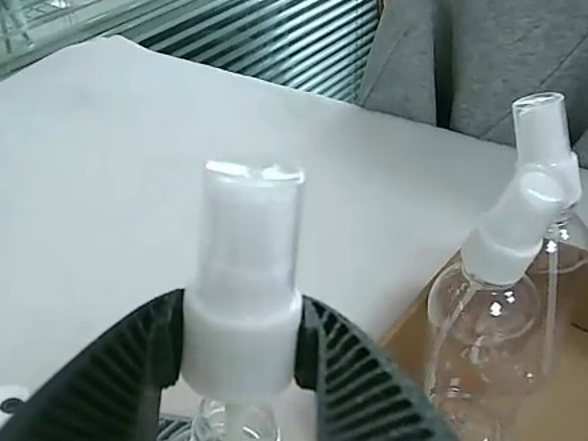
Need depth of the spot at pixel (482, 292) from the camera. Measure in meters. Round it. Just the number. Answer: 0.23
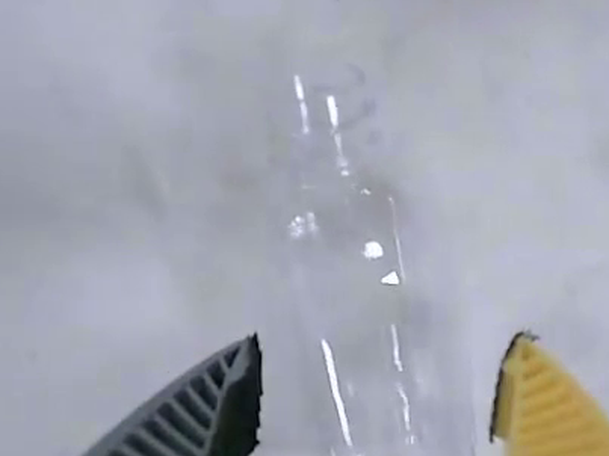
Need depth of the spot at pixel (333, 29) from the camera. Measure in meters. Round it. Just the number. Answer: 0.14
